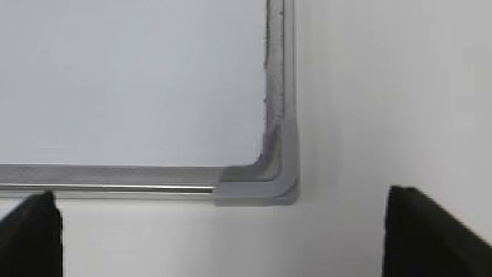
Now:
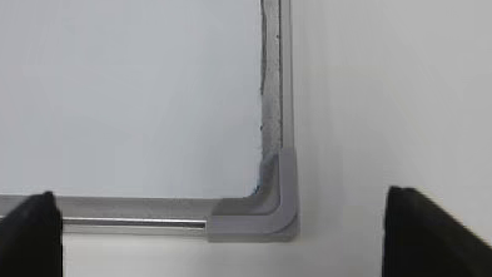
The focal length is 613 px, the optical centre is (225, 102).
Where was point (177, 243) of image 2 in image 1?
[186, 207]
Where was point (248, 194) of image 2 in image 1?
[252, 162]
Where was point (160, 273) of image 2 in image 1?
[171, 235]
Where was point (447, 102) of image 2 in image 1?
[442, 75]
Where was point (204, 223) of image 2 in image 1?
[211, 189]
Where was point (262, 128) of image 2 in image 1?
[265, 100]
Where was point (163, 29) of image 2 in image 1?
[172, 6]
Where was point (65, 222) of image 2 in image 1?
[83, 188]
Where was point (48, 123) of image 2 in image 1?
[64, 96]
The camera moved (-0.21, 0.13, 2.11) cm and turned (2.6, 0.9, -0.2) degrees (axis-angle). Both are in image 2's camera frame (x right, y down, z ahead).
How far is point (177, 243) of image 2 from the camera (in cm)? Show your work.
Same point in image 1: (186, 207)
Lens distortion: small
With the camera's turn undone = (186, 207) rotated by (-2.6, -0.9, 0.2) degrees = (176, 236)
Disparity in y = 236 − 243 = -7 px, too small to triangulate
Depth by eye ≈ 32.3 cm
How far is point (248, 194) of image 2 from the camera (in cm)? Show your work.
Same point in image 1: (252, 162)
Lens distortion: small
With the camera's turn undone = (252, 162) rotated by (-2.6, -0.9, 0.2) degrees = (242, 190)
Disparity in x = 242 − 248 = -6 px, too small to triangulate
Depth by eye ≈ 32.6 cm
